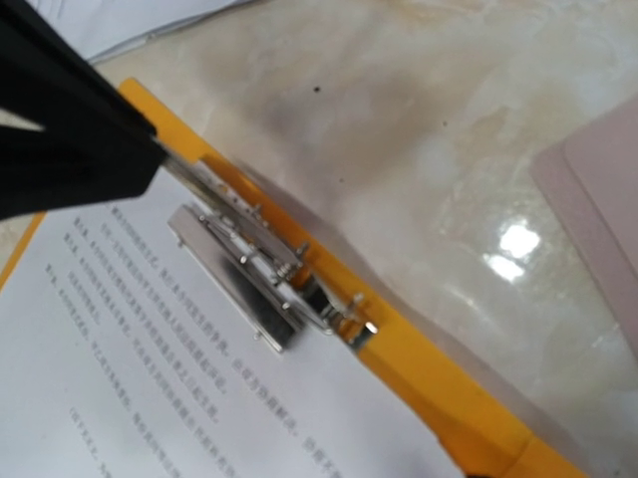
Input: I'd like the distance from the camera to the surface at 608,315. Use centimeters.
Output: Approximately 12.3 cm
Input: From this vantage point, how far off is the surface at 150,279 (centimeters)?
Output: Approximately 18.5 cm
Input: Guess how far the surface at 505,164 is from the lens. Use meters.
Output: Approximately 0.144 m
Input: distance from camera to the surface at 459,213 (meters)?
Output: Approximately 0.147 m
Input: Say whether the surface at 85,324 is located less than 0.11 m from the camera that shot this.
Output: No
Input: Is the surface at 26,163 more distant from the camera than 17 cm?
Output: No
